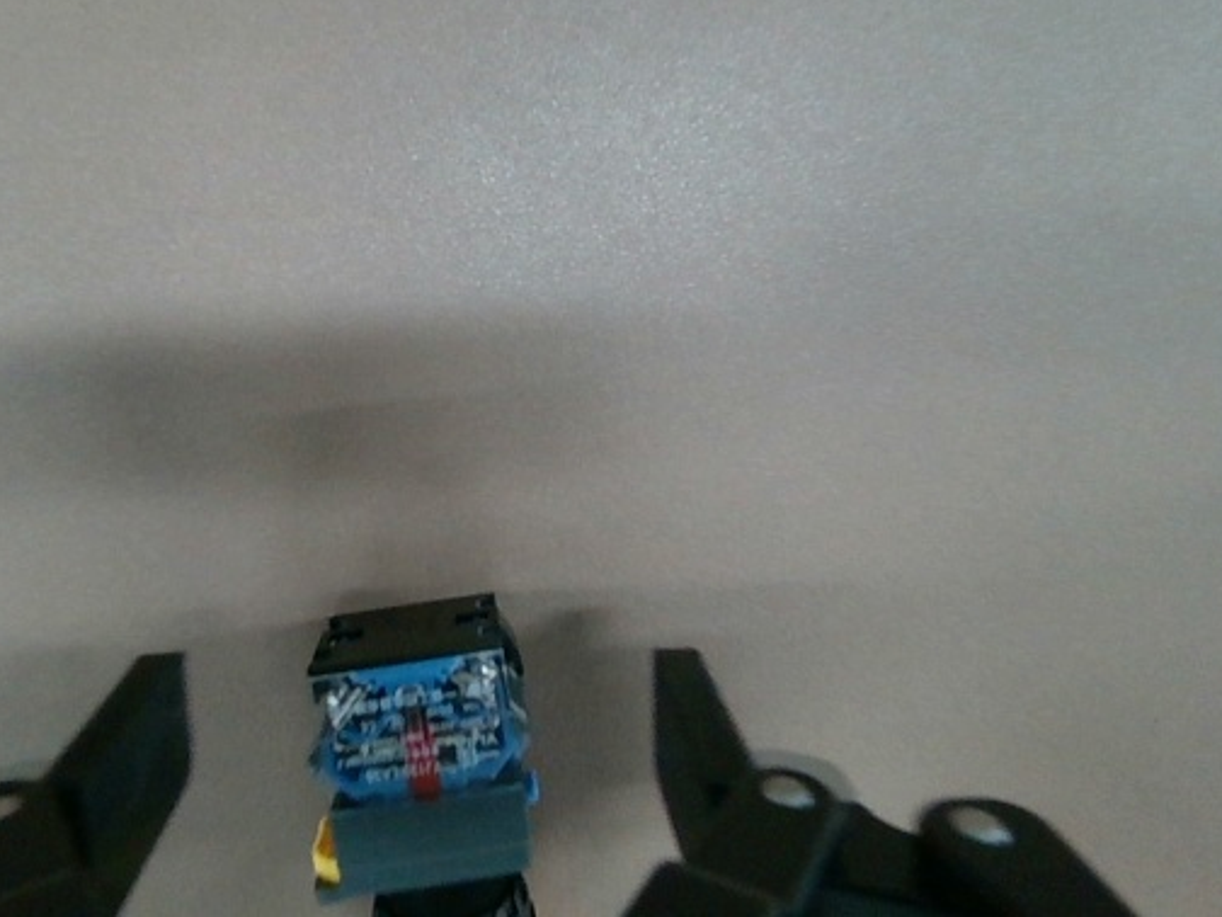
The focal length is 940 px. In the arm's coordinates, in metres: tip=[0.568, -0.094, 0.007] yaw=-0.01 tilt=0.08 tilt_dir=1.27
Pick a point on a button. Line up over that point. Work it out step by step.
Button: at (415, 748)
Where the gripper would land: (419, 680)
Gap right in the picture ≈ 0.000 m
Gap up in the picture ≈ -0.003 m
Picture right, in the arm's axes = (cos(yaw), sin(yaw)) = (cos(-0.01), sin(-0.01)) = (1.000, -0.010)
Picture up, in the arm's axes = (-sin(yaw), cos(yaw)) = (0.010, 1.000)
Move = gap right × picture right + gap up × picture up = 0.000 × (1.000, -0.010) + (-0.003) × (0.010, 1.000) = (0.000, -0.003) m
New position = tip + move = (0.568, -0.094) + (0.000, -0.003) = (0.568, -0.097) m
Length of the move = √(0.000² + (-0.003)²) = 0.003 m
Lined up before the move (within 0.02 m)? 0.003 < 0.02, so yes
